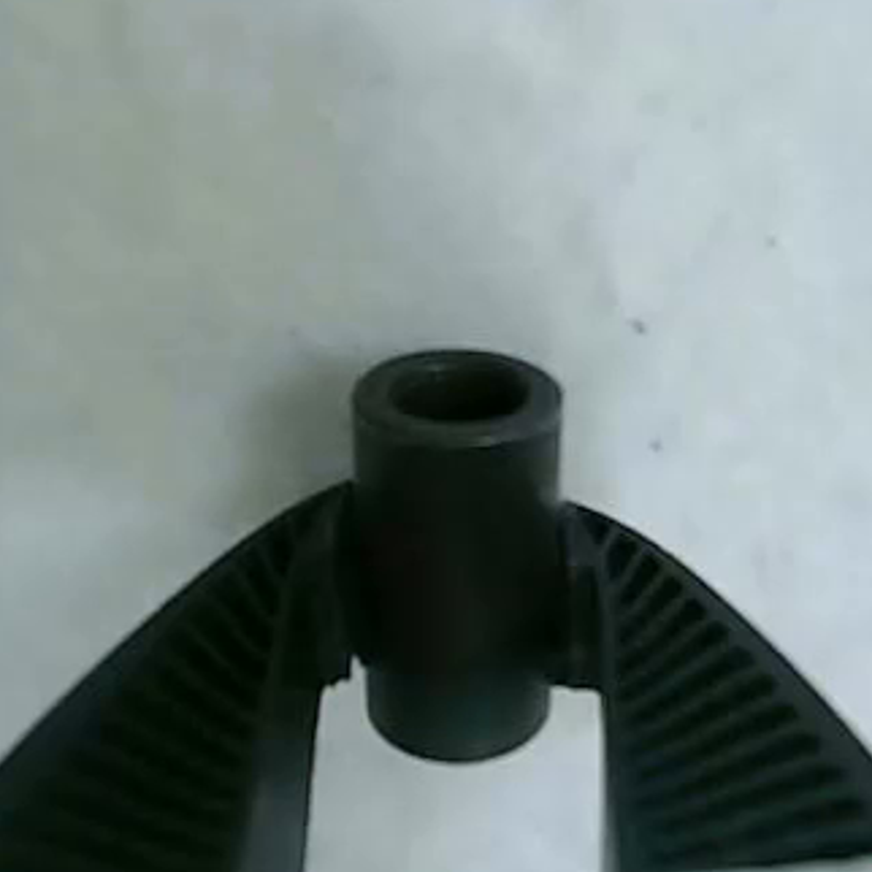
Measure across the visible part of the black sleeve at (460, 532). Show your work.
Actual span ≈ 4.0 cm
Endpoints: (460, 350), (460, 762)
Span in pixels = 762 − 350 = 412 px
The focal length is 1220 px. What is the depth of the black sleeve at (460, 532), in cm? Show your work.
Distance = focal length × actual span ÷ span in pixels = 1220 × 4.0 ÷ 412 = 11.8 cm
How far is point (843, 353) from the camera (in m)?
0.121
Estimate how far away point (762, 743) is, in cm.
9.5
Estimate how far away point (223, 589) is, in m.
0.110
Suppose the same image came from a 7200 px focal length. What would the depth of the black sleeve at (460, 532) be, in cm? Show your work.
Distance = focal length × actual span ÷ span in pixels = 7200 × 4.0 ÷ 412 = 69.9 cm
